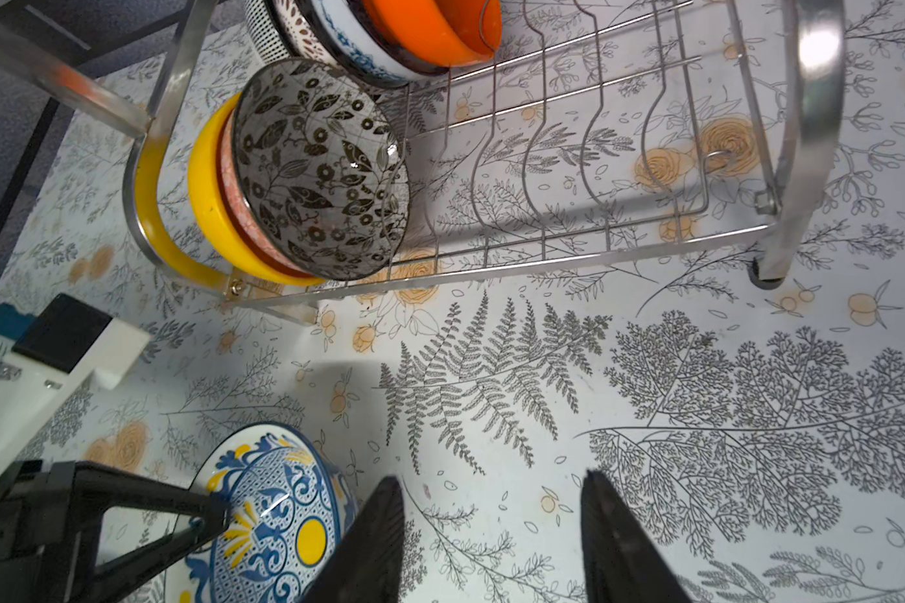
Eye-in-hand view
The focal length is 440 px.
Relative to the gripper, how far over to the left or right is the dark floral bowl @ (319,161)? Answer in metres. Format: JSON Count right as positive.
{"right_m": -0.114}

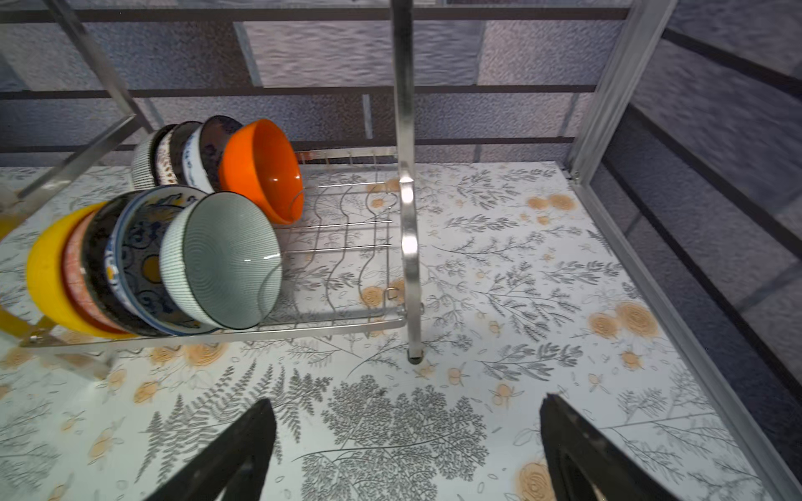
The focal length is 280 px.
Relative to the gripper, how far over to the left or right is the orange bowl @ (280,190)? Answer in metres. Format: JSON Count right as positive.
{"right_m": -0.164}

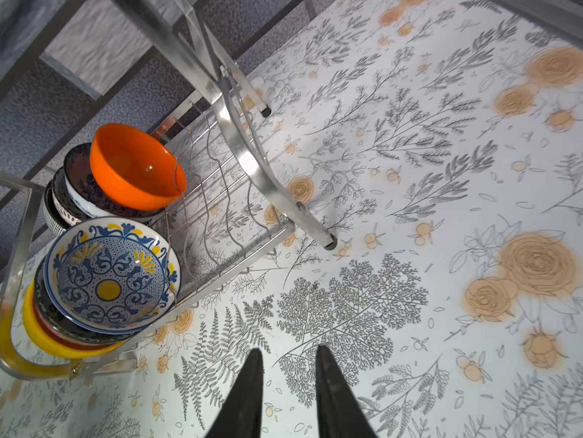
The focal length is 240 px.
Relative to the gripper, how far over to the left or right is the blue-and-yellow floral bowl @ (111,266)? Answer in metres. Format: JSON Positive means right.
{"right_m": -0.206}

